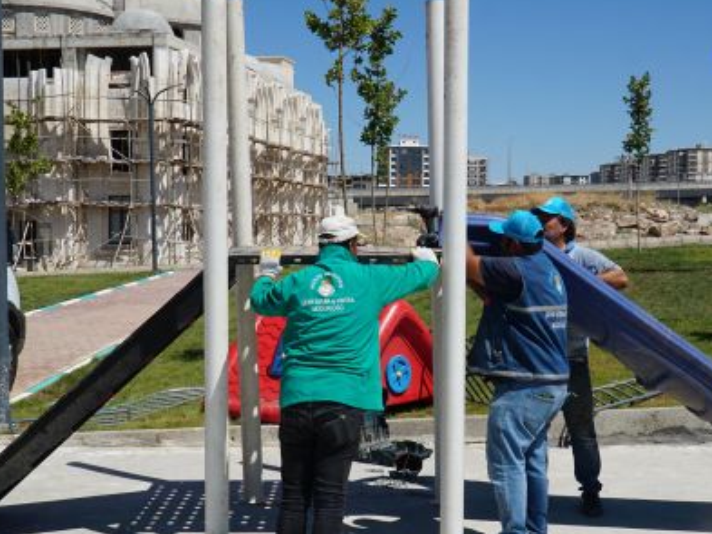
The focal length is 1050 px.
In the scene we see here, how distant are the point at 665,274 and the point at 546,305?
20422mm

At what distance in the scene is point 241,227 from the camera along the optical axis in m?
6.58

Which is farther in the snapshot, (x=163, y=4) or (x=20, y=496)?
(x=163, y=4)

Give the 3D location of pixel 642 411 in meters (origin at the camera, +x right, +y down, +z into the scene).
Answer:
(2.39, 1.21, 8.69)

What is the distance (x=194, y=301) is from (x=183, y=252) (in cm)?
3930

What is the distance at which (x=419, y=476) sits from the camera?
24.9ft

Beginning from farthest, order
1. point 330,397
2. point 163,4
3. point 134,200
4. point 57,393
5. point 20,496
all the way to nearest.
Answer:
point 163,4 → point 134,200 → point 57,393 → point 20,496 → point 330,397

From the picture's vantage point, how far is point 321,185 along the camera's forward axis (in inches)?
2513

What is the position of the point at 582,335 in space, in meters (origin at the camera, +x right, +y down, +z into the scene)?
(1.36, 0.41, 6.28)

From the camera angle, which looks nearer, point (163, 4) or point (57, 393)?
point (57, 393)

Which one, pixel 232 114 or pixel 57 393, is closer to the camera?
pixel 232 114

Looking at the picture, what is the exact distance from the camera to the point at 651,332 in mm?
5996

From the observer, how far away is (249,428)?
6.76 meters

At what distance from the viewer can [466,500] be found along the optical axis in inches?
271

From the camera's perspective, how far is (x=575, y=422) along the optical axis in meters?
6.47

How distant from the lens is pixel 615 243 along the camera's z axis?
46127mm

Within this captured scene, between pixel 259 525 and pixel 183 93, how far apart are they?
39.4 m

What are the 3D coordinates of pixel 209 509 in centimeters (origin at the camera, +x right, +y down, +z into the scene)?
(-79, 132, 574)

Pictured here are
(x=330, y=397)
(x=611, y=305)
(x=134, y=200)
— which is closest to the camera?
(x=330, y=397)

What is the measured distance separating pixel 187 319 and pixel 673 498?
3.40 m

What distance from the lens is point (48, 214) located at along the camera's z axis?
143ft

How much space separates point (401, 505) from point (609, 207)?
2918 inches

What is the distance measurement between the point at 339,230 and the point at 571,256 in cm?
215
